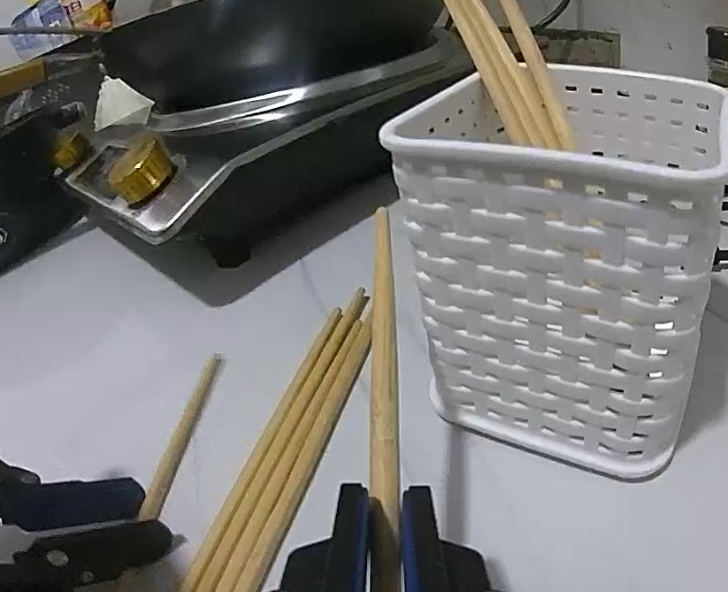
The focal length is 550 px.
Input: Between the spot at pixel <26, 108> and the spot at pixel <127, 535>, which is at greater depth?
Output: The spot at pixel <26, 108> is farther.
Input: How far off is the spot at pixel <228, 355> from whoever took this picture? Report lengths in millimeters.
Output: Looks like 277mm.
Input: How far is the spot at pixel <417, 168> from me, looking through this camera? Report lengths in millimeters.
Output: Around 149mm.
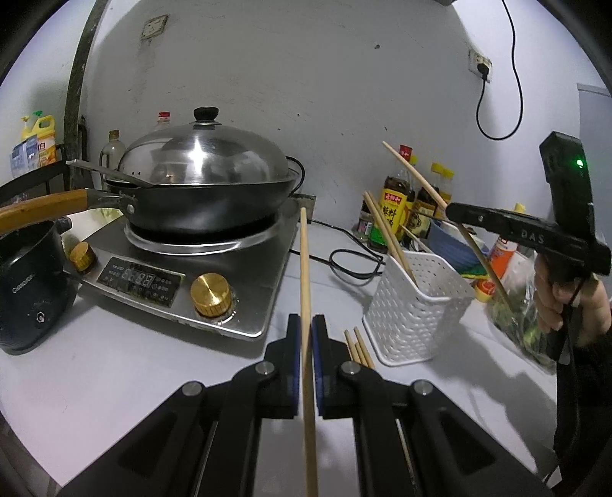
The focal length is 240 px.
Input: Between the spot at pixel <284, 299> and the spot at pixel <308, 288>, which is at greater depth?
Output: The spot at pixel <284, 299> is farther.
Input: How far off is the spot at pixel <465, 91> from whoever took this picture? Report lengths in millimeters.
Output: Looks like 416mm.
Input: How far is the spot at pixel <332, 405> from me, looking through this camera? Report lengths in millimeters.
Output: Around 65mm.
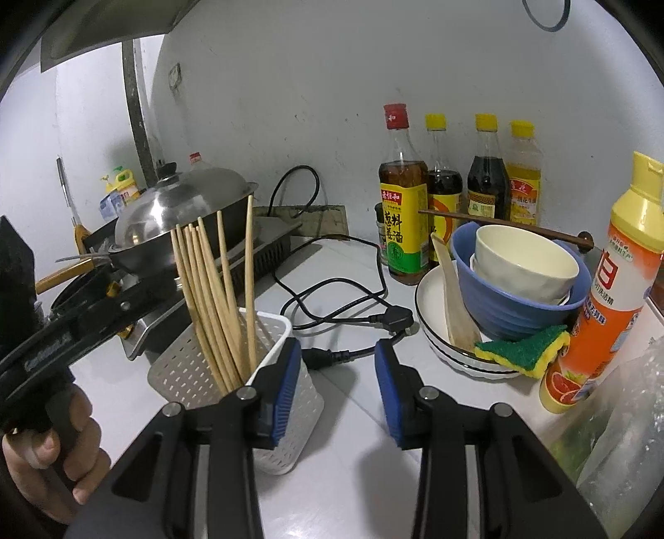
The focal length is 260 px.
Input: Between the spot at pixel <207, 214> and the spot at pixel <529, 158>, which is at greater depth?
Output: The spot at pixel <207, 214> is farther.
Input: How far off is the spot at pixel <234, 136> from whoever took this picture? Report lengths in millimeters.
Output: Looks like 578mm.
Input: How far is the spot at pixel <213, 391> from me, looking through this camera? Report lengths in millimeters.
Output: Around 215mm.
